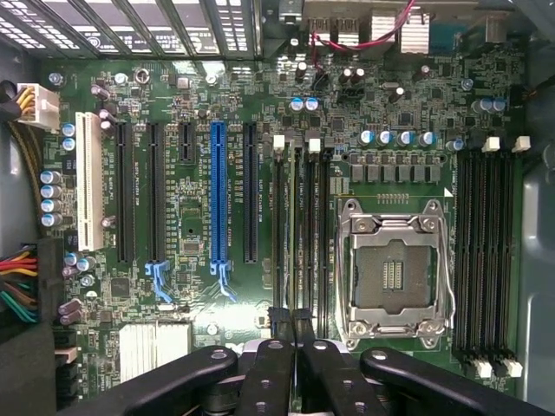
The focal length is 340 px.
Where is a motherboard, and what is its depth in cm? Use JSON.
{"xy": [342, 190], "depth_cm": 22.9}
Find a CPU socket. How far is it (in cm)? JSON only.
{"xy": [394, 292], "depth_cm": 23.1}
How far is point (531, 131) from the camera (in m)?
0.228
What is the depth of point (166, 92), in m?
0.223
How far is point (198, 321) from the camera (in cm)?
23.0
